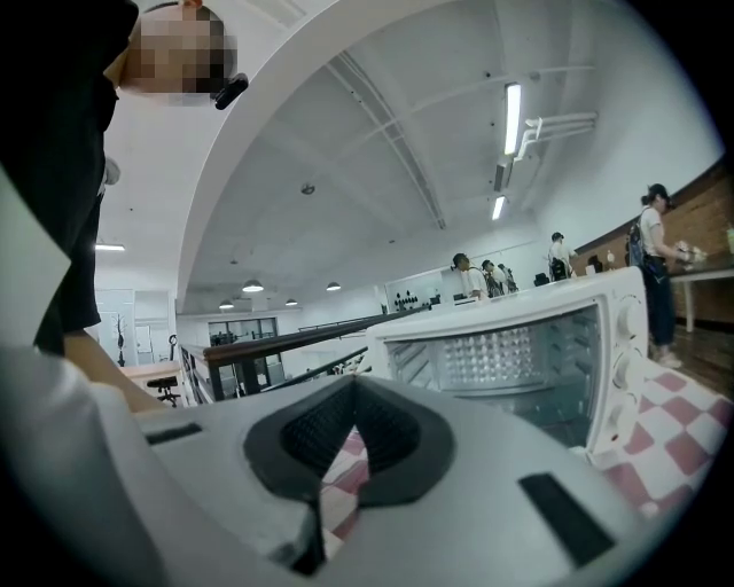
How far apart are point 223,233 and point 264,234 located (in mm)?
1043

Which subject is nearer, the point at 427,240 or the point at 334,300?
the point at 427,240

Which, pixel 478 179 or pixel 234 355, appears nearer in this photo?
pixel 234 355

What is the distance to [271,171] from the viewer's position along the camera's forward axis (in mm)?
2326

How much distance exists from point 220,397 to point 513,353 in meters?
0.988

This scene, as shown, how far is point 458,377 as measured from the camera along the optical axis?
1.351 ft

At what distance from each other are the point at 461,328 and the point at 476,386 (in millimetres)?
315

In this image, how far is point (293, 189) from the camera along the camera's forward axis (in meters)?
2.877

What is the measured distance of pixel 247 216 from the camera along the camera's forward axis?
10.557 ft

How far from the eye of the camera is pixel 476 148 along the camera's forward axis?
2154mm

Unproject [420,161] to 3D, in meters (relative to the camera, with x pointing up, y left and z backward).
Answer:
(2.239, -1.047, -2.439)

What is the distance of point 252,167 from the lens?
214.1 cm

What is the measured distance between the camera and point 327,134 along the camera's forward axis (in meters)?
1.925

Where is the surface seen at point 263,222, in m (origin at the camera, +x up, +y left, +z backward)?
(1.631, 2.236, -3.605)

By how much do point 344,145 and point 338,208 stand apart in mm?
1614

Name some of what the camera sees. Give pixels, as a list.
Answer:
- oven (517,355)

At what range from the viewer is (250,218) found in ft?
10.909
